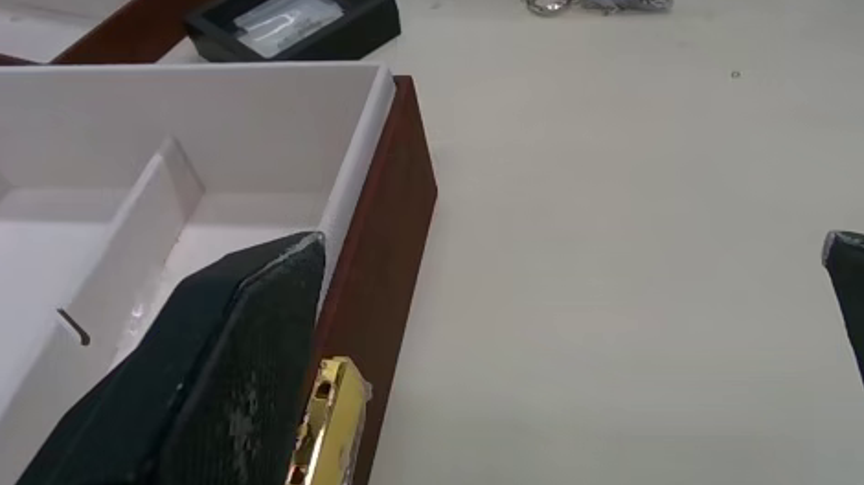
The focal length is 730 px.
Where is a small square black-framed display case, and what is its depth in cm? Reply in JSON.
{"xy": [368, 24], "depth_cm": 31.2}
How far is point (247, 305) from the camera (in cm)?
7.3
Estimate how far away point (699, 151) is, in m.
0.255
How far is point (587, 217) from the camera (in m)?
0.239
